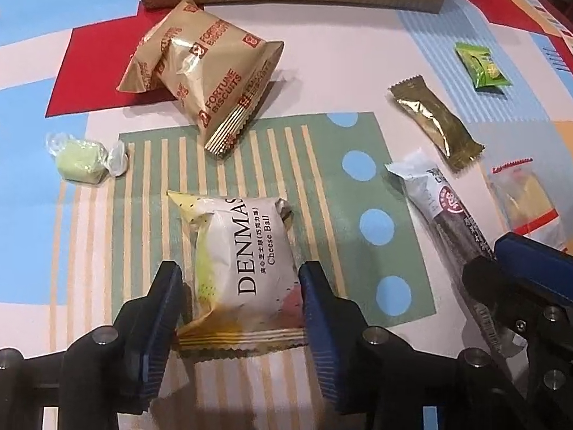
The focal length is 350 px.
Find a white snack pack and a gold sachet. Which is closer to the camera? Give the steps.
White snack pack: pixel (248, 304), depth: about 9.9 cm
Gold sachet: pixel (443, 127), depth: about 16.0 cm
Depths: 9.9 < 16.0
Closer: white snack pack
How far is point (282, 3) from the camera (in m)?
0.22
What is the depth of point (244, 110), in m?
0.16
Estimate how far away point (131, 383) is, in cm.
6.6
